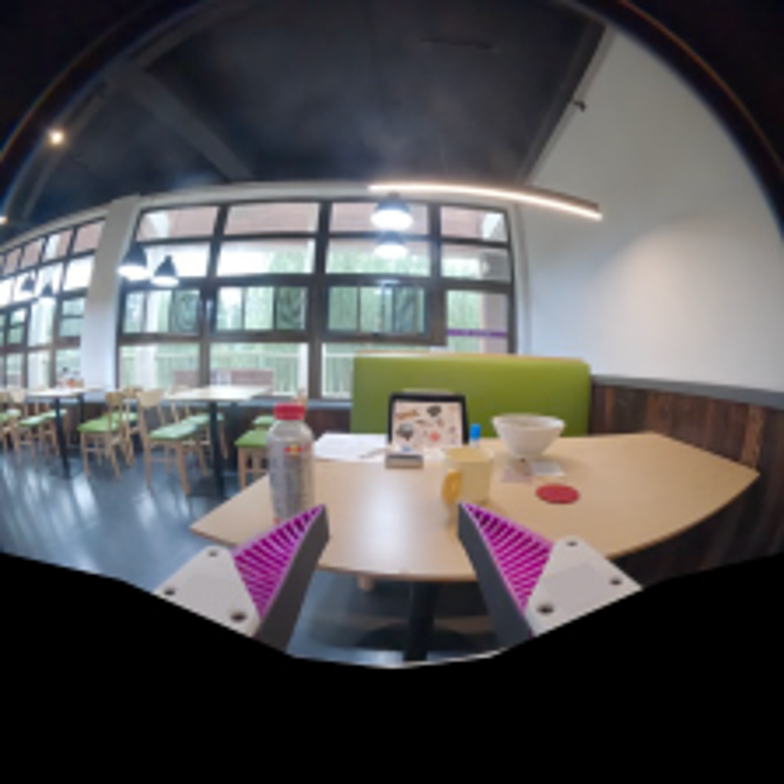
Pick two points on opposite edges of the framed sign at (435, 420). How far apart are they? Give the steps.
Real size: about 25.2 cm
Opposite edges: (390, 420), (467, 420)
Apparent size = 467 - 390 = 77 px
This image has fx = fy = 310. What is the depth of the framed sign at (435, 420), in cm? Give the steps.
Depth = focal length * real size / apparent size = 310 * 25.2 / 77 = 101.5 cm
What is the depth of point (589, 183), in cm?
149.8
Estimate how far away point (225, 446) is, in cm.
283.4
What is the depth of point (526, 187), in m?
1.15
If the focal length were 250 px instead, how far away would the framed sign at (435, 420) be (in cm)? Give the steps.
Depth = focal length * real size / apparent size = 250 * 25.2 / 77 = 81.8 cm
